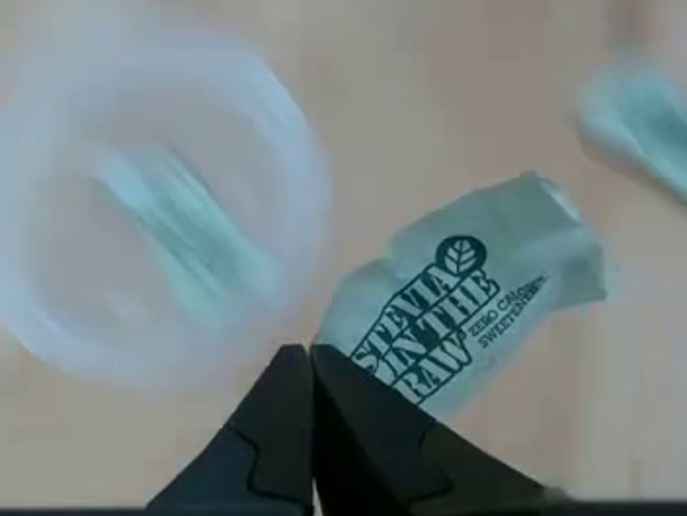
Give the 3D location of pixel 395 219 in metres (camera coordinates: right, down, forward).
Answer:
(0.017, -0.013, 0.220)

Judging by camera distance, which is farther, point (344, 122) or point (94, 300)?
point (344, 122)

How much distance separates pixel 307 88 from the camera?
9.04 inches

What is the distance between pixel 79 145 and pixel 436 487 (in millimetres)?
199

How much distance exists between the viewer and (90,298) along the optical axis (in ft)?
0.673

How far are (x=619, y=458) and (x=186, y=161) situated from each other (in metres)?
0.169

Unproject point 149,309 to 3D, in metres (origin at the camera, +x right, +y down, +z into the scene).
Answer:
(-0.066, 0.017, 0.206)

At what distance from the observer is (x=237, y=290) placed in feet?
0.692

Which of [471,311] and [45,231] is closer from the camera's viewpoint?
[471,311]

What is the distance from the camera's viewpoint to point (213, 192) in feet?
0.717

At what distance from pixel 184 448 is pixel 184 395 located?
0.055ft

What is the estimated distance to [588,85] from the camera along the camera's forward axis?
23.6cm

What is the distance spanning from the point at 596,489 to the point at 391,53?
0.159 m

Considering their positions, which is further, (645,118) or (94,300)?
(645,118)

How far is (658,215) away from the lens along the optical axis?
8.91 inches

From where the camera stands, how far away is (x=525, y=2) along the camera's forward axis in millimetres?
243

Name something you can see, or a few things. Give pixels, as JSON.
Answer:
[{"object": "pale-green wrapped packet", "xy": [469, 290]}]

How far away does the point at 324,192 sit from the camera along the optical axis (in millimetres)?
221
